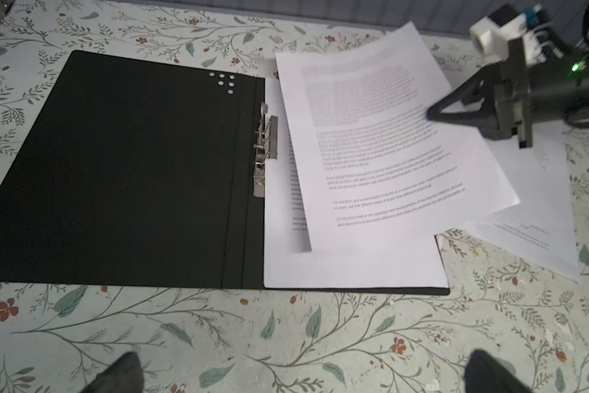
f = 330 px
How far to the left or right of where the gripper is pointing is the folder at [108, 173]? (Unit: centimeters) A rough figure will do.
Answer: 21 centimeters left or so.
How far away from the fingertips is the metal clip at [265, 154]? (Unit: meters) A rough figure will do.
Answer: About 0.34 meters straight-line.
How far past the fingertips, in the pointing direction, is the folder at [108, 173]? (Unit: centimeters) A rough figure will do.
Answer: Around 27 centimeters to go.
